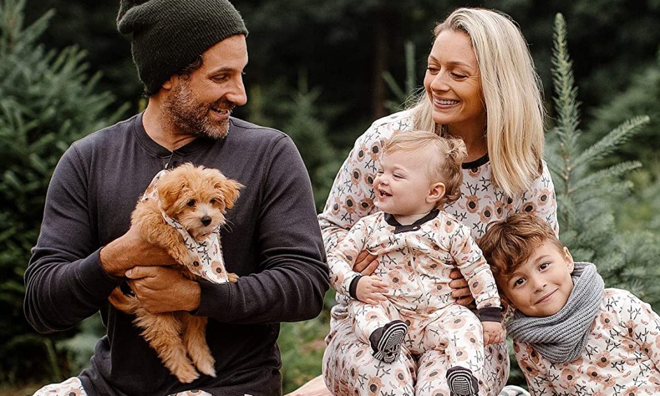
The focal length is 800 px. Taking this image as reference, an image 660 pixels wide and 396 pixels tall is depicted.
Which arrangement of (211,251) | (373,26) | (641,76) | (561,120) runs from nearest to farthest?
1. (211,251)
2. (561,120)
3. (641,76)
4. (373,26)

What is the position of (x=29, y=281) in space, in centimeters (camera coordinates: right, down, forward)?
(-116, 32, 307)

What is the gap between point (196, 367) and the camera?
3047 mm

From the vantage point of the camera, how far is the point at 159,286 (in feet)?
9.31

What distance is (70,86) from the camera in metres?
6.29

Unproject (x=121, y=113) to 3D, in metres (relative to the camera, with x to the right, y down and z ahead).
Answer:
(-1.64, -0.66, 6.27)

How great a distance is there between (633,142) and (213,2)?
1139 centimetres

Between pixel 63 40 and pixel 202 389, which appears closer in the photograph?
pixel 202 389

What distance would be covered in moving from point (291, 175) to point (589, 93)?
15.5 m

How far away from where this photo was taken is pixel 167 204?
265 cm

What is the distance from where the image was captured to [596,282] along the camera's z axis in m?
3.35

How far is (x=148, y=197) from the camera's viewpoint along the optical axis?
2828 mm

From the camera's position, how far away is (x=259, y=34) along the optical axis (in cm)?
1770

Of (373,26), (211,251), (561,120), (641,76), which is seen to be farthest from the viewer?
(373,26)

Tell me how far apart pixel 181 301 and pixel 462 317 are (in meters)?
1.06

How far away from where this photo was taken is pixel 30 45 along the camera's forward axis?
262 inches

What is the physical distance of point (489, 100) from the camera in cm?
332

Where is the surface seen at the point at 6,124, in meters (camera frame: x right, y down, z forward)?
(-2.44, -0.56, 6.02)

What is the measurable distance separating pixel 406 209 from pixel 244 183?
25.7 inches

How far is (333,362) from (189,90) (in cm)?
125

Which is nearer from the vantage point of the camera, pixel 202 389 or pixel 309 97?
pixel 202 389

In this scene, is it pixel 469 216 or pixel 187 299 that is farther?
pixel 469 216

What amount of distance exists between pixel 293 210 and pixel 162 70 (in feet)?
2.49
